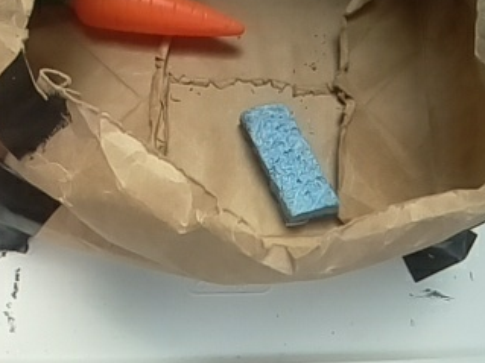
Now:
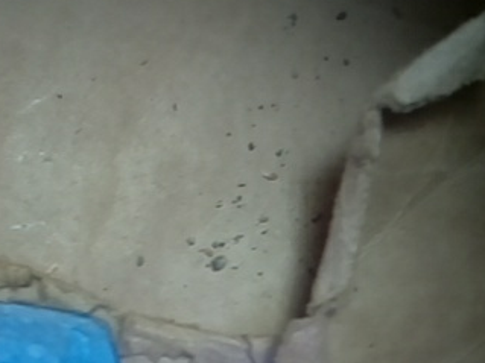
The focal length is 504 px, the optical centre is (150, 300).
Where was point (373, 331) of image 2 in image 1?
[360, 74]
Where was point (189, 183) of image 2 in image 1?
[301, 49]
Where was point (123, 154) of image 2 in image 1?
[282, 46]
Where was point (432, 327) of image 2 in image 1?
[378, 70]
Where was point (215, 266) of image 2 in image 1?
[313, 69]
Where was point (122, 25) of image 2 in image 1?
[274, 13]
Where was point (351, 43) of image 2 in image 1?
out of view
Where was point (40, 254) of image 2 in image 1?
[268, 75]
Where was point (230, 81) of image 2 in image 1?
[305, 20]
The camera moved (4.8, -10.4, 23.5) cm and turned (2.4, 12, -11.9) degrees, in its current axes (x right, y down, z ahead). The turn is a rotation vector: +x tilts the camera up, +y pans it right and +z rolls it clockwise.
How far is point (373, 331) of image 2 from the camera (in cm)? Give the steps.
In image 1: (360, 74)
Lens distortion: too large to triangulate
Estimated depth ≈ 8.0 cm
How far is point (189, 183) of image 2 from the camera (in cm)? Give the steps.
In image 1: (301, 49)
Lens distortion: too large to triangulate
Estimated depth ≈ 8.0 cm
